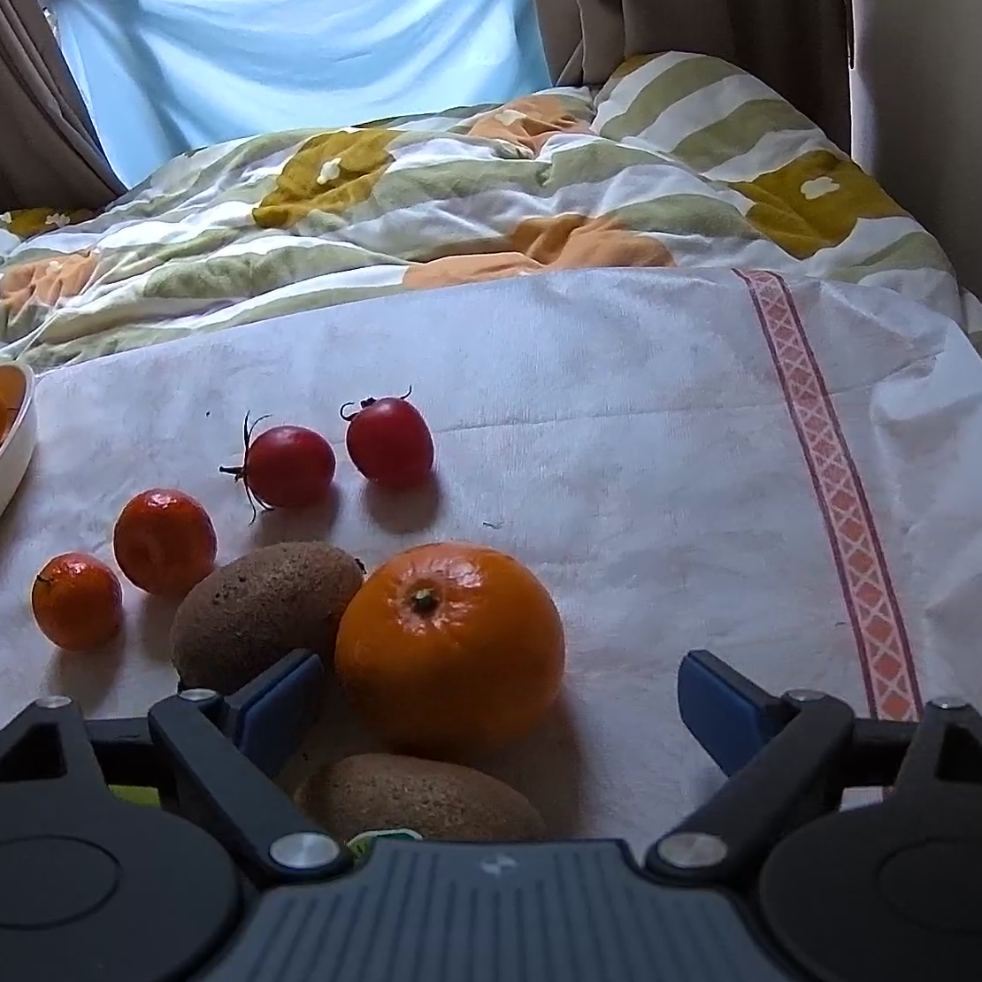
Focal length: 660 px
If x-coordinates increased from the right edge toward the left edge, would the orange at column 449, row 652 have a lower x-coordinate than the kiwi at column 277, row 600?
Yes
Is it untrue that the orange at column 449, row 652 is not left of the kiwi?
No
